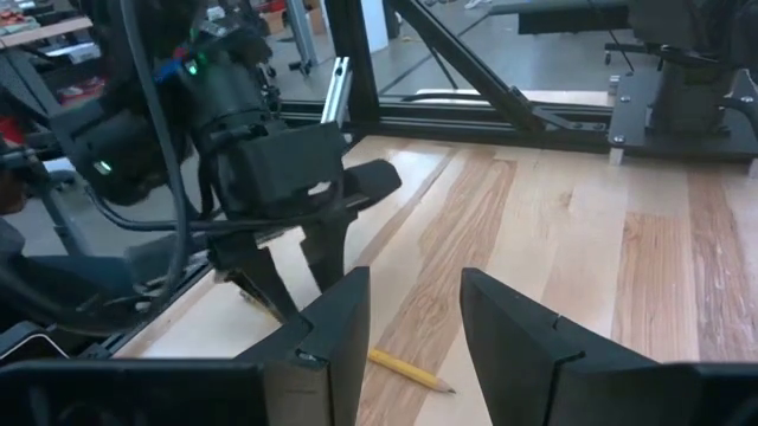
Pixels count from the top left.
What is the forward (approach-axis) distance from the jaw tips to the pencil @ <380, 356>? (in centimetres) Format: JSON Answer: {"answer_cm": 10.5}
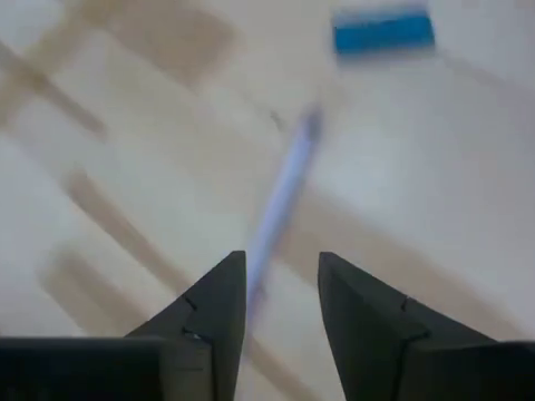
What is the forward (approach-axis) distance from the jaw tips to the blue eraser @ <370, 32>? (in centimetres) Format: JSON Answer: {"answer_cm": 11.0}
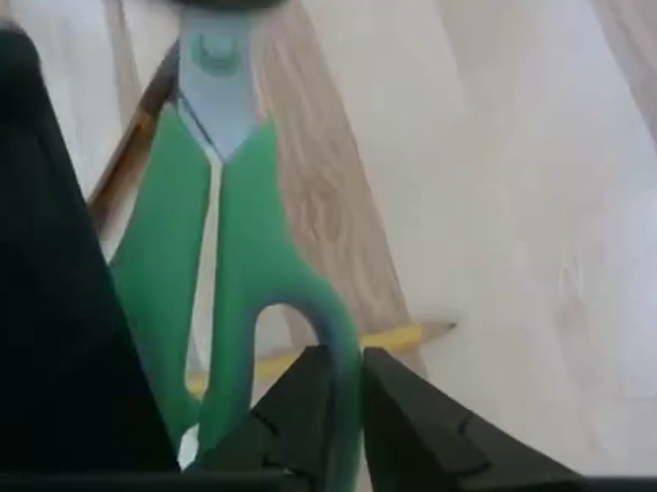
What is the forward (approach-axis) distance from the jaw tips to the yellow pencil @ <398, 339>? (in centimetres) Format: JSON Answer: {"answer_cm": 7.0}
